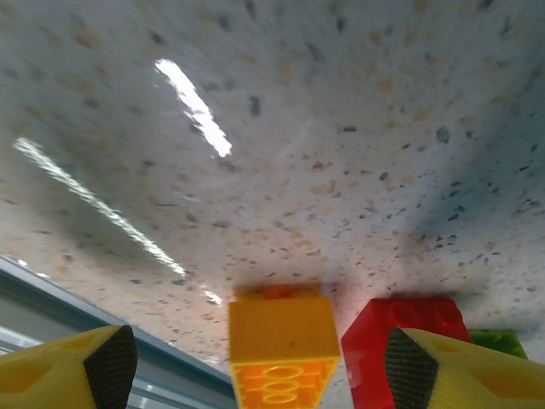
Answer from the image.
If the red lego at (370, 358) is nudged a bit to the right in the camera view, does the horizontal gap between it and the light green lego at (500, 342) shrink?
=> Yes.
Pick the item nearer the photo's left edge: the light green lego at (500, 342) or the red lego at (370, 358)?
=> The red lego.
